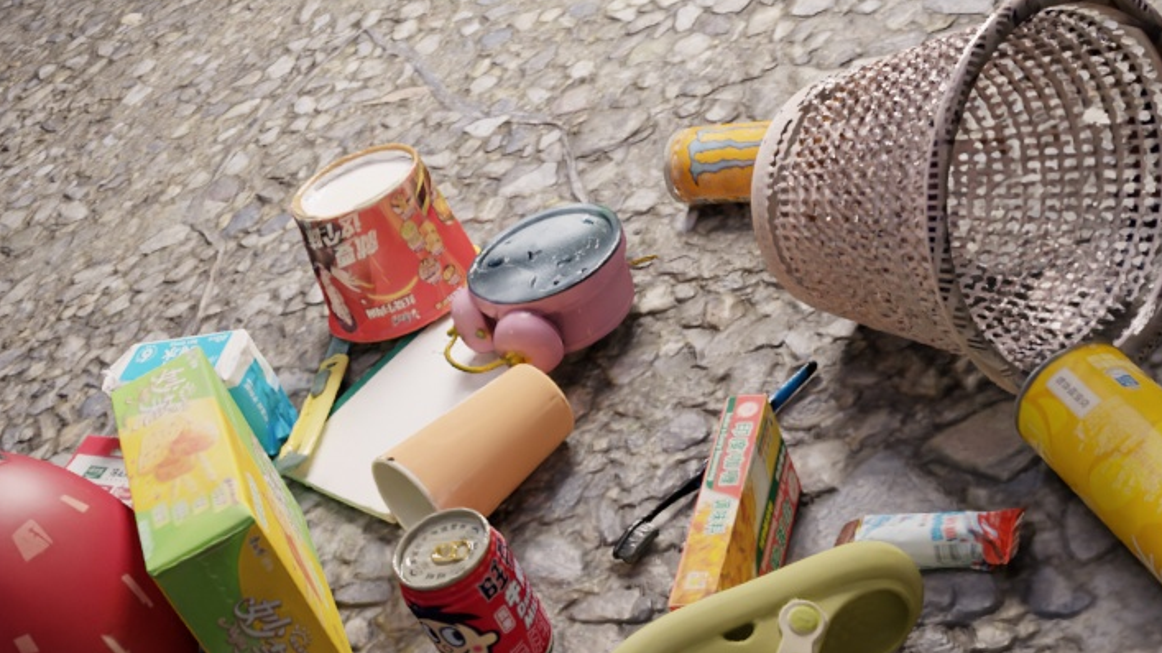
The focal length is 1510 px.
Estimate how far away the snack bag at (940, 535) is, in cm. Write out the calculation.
Edges: (835, 543), (1020, 535)
Physical size across the line of sight ≈ 9.9 cm
Size in the image = √((1020 - 835)² + (543 - 535)²) = 185 px
Depth = focal length · physical size / size in the image = 1510 · 9.9 / 185 = 80.8 cm
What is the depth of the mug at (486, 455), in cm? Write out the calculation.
Edges: (392, 514), (565, 395)
Physical size across the line of sight ≈ 13.7 cm
Size in the image = √((565 - 392)² + (514 - 395)²) = 210 px
Depth = focal length · physical size / size in the image = 1510 · 13.7 / 210 = 98.5 cm
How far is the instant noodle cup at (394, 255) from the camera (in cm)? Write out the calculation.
Edges: (359, 151), (417, 330)
Physical size across the line of sight ≈ 14.8 cm
Size in the image = √((417 - 359)² + (330 - 151)²) = 188 px
Depth = focal length · physical size / size in the image = 1510 · 14.8 / 188 = 118.9 cm
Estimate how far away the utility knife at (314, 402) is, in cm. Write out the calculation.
Edges: (347, 342), (286, 475)
Physical size across the line of sight ≈ 11.2 cm
Size in the image = √((347 - 286)² + (475 - 342)²) = 146 px
Depth = focal length · physical size / size in the image = 1510 · 11.2 / 146 = 115.8 cm
